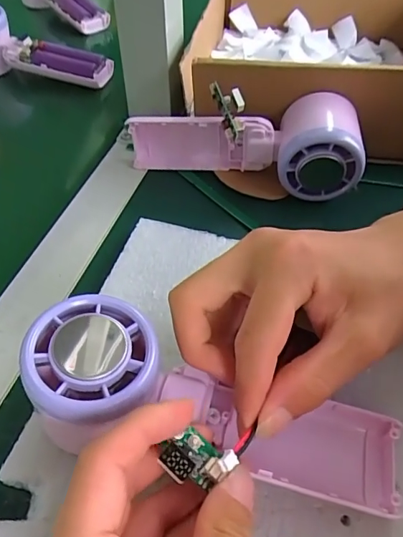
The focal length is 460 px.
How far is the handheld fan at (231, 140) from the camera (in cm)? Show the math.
Opposite edges: (128, 131), (365, 150)
Physical span: about 17.1 cm
Span in pixels = sqrt((365 - 128)^2 + (150 - 131)^2) = 238 px
Depth = focal length * physical span / span in pixels = 460 * 17.1 / 238 = 33.1 cm
